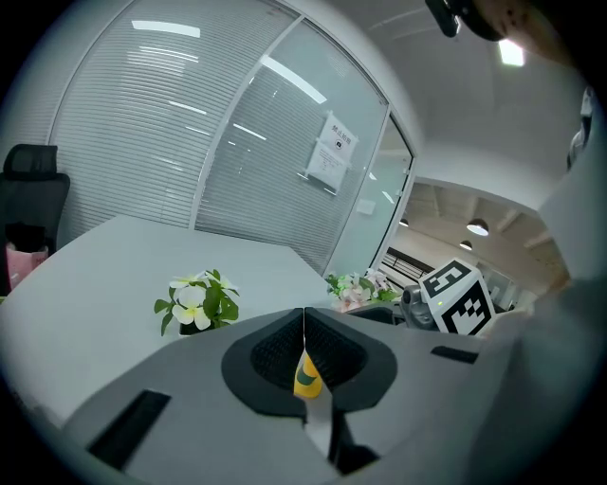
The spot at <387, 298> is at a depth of 296 millimeters.
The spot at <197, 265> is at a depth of 401 millimeters.
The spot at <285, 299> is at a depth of 428 millimeters.
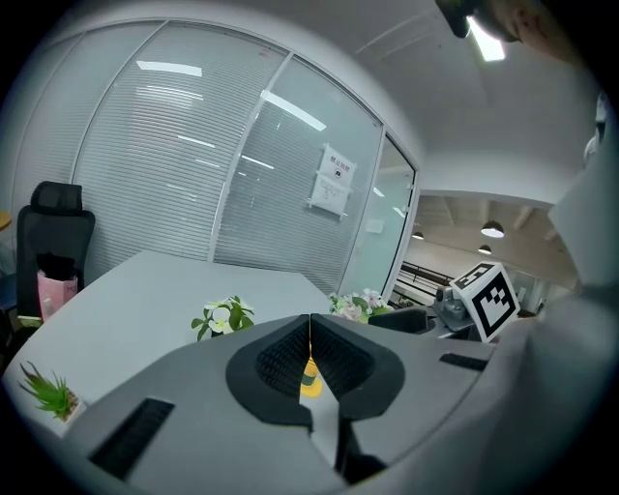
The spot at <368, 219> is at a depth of 1402 millimeters.
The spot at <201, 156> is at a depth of 612 millimeters.
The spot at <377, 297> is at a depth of 420 millimeters.
